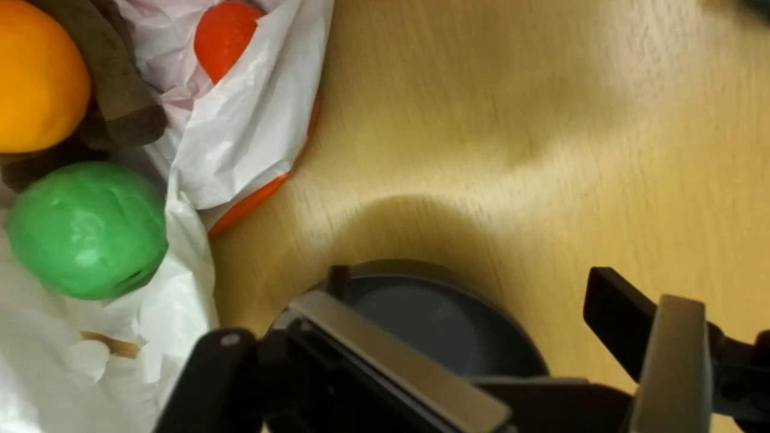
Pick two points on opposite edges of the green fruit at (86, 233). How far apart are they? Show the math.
Actual size ≈ 7.7 cm
Edges: (78, 163), (95, 300)
Apparent size = √((95 - 78)² + (300 - 163)²) = 138 px
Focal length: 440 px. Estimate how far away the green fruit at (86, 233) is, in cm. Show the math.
Depth = focal length × actual size / apparent size = 440 × 7.7 / 138 = 24.6 cm
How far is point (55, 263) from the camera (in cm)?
23.5
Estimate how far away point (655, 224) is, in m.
0.260
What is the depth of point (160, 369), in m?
0.239
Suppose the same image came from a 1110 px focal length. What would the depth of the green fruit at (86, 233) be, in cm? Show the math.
Depth = focal length × actual size / apparent size = 1110 × 7.7 / 138 = 61.9 cm
